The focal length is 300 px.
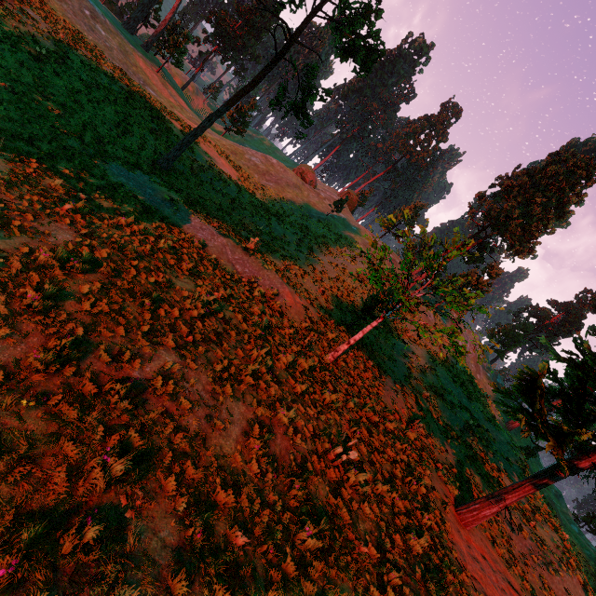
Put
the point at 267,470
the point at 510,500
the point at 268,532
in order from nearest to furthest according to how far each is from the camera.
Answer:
1. the point at 268,532
2. the point at 267,470
3. the point at 510,500

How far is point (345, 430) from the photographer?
359 inches

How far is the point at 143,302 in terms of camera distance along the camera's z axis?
7742 mm

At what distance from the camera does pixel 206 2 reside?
254ft

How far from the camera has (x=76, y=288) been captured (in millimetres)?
6789

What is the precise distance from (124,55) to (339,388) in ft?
133

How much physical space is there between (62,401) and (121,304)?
2811 mm

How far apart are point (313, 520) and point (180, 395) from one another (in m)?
3.68

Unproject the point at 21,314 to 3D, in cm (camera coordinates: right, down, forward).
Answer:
(-523, 31, 564)

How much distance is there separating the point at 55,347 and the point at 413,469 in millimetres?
10461

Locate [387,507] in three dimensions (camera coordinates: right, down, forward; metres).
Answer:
(2.36, 5.52, 7.83)

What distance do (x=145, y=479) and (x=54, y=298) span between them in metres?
4.08

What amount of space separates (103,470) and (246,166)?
3849cm

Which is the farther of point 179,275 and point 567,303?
point 567,303

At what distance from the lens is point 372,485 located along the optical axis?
8.13m

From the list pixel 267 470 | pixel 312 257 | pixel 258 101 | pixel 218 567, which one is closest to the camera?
pixel 218 567

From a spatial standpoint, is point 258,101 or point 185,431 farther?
point 258,101

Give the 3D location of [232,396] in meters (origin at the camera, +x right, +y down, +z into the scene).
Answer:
(-1.52, 2.28, 6.92)

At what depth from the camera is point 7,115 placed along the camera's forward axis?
1371 centimetres

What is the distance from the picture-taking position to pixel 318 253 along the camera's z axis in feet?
89.5

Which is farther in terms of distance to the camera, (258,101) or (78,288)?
(258,101)

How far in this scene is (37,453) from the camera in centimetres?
427

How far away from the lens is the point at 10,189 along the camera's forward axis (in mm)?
8945
